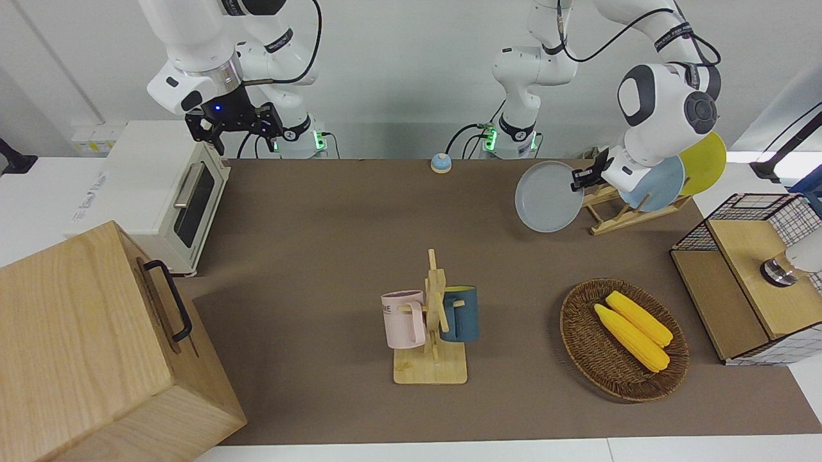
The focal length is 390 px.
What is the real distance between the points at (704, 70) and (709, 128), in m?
0.137
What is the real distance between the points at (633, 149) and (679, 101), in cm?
11.5
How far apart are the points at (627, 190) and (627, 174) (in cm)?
3.3
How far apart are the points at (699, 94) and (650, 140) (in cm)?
9.7
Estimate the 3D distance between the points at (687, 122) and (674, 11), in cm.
26.8
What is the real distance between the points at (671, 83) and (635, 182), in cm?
18.5
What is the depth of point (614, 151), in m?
0.778
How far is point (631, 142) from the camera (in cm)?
74.6
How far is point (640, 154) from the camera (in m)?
0.740
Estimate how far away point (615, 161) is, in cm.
76.7
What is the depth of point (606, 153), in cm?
82.4
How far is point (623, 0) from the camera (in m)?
0.752
